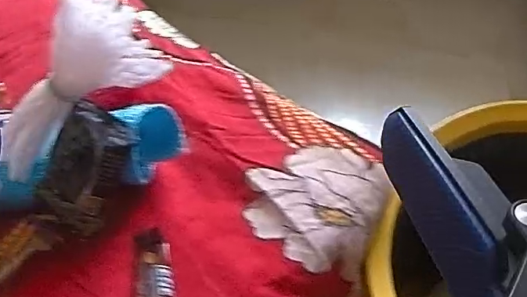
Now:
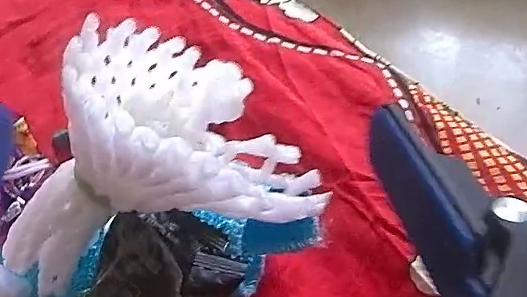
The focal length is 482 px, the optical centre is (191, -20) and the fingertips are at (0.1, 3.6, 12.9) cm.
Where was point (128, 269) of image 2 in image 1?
[70, 146]
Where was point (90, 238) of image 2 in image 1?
[49, 129]
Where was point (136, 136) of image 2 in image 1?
[89, 21]
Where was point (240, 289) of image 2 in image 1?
[135, 171]
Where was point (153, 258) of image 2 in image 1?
[85, 136]
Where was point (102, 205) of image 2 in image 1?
[61, 99]
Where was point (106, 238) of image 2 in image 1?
[59, 131]
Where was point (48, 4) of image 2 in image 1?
[10, 31]
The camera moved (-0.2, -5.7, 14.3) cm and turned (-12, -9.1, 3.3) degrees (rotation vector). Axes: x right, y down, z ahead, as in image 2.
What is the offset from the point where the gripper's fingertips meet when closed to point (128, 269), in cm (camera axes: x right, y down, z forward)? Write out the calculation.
Same point in image 1: (70, 146)
Lens distortion: too large to triangulate
Depth by eye ≈ 14.3 cm
Right of the camera ≈ -2.2 cm
Down from the camera ≈ 9.9 cm
Offset = (right, down, depth) - fingertips = (-2.2, 9.9, 14.3) - (0.1, 3.6, 12.9) = (-2.3, 6.3, 1.4) cm
If I closed now, would that point be between the fingertips? no
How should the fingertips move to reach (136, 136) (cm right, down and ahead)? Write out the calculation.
Same point in image 1: (89, 21)
Lens distortion: small
Without the rotation = (89, 21) rotated by (12, 9.1, -3.3) degrees = (167, -77)
Disparity in y = -77 - 136 = -213 px
Pixels from centre = -77 - (-20) = -57 px
Depth = (focal length × move down - pixels from centre × move ahead) / disparity = (482 × (-5.7) - (-57) × 14.3) / (-213) = (-2747.4 - (-815.1)) / (-213) = -1932.3 / (-213) = 9.1 cm
Right of the camera ≈ -1.1 cm
Down from the camera ≈ 3.1 cm
Offset = (right, down, depth) - fingertips = (-1.1, 3.1, 9.1) - (0.1, 3.6, 12.9) = (-1.2, -0.5, -3.8) cm
If I closed now, would that point be between the fingertips? maybe
